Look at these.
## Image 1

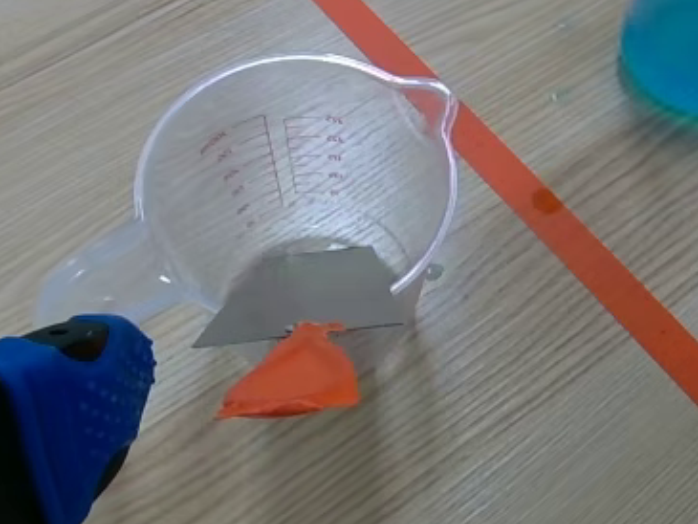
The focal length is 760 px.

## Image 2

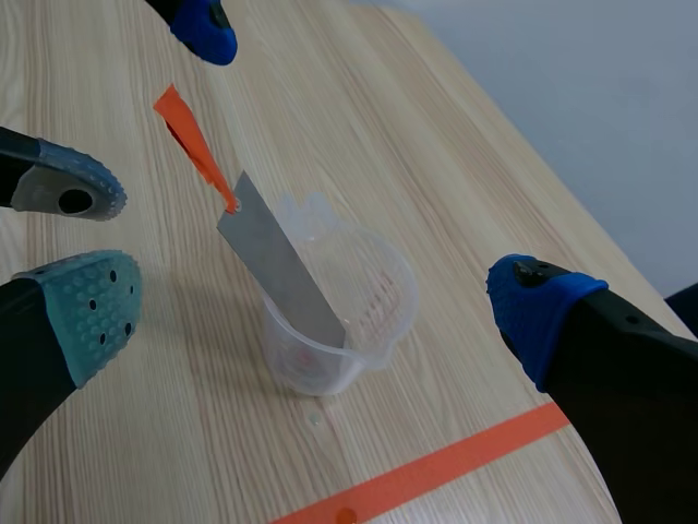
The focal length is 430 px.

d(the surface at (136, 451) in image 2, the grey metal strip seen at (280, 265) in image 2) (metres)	0.134
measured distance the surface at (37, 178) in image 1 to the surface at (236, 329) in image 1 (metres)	0.168
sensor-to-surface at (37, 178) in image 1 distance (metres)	0.329
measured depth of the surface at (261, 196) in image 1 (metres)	0.285
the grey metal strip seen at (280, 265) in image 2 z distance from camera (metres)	0.242
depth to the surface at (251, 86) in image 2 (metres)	0.477
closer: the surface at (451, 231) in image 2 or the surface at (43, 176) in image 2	surface at (43, 176) in image 2
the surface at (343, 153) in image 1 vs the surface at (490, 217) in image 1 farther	surface at (490, 217) in image 1
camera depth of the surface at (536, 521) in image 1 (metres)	0.254
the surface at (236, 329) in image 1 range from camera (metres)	0.206
